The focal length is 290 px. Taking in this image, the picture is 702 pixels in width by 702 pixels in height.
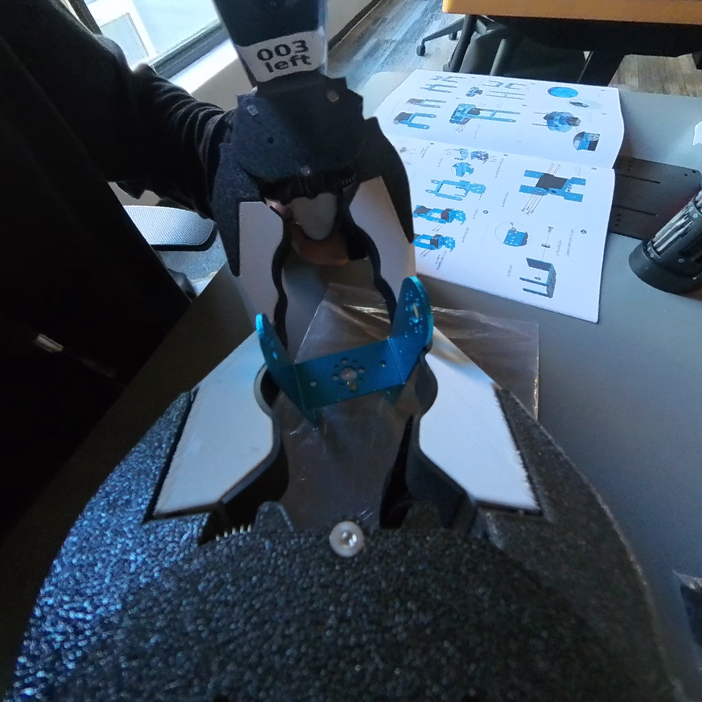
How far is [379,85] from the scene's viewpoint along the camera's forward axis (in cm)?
45.1

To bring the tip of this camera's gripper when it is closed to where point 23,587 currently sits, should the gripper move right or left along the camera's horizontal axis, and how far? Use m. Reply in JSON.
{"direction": "left", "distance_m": 0.190}

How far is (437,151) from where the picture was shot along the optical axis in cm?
34.7

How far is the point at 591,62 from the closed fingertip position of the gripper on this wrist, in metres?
1.017

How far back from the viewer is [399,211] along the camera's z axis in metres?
0.161

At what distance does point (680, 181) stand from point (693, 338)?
20.2cm

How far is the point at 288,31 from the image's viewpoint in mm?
124

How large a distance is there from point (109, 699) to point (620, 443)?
9.99 inches

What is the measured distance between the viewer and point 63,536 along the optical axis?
18.3 cm

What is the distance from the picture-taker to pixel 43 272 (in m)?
0.204

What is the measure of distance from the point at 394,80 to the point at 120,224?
45.0 cm

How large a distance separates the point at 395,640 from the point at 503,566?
2.1 centimetres

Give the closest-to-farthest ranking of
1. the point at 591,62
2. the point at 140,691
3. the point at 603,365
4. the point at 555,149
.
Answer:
1. the point at 140,691
2. the point at 603,365
3. the point at 555,149
4. the point at 591,62

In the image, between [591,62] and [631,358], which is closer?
[631,358]

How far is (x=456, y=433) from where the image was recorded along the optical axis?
76 mm

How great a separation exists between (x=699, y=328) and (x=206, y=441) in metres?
0.339

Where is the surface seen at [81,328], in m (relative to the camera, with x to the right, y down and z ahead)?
(-0.209, -0.017, 0.228)

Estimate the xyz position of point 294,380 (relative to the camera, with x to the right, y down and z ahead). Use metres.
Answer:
(-0.027, 0.014, 0.143)

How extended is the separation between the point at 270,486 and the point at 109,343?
0.842 feet

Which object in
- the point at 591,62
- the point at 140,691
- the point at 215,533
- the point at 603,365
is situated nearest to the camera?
the point at 140,691

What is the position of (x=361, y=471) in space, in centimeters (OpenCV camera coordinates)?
(0.6, 7.8, 19.0)

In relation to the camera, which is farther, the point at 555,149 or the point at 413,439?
the point at 555,149

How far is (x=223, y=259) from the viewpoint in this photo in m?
1.354

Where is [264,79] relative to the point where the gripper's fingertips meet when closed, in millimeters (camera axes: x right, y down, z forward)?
(-44, -126, 1)

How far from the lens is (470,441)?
7.4 centimetres

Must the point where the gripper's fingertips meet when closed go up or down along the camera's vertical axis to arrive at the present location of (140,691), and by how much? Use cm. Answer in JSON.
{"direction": "down", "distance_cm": 5.8}

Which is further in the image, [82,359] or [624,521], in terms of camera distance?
[82,359]
